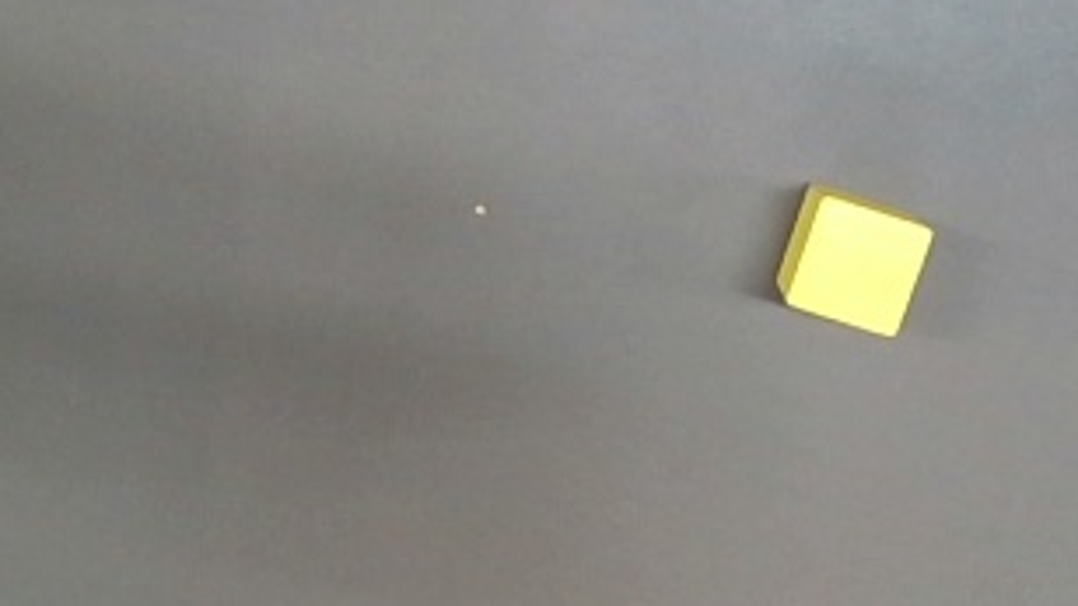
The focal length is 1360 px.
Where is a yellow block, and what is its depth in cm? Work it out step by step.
Position in the image: (852, 267)
Edge pixels: (793, 241), (916, 282)
Span in the image = sqrt((916 - 793)**2 + (282 - 241)**2) = 130 px
Physical span ~ 5.5 cm
Depth = focal length * physical span / span in the image = 1360 * 5.5 / 130 = 57.5 cm
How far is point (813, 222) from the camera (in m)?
0.577
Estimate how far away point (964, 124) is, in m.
0.604
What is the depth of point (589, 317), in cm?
62.6
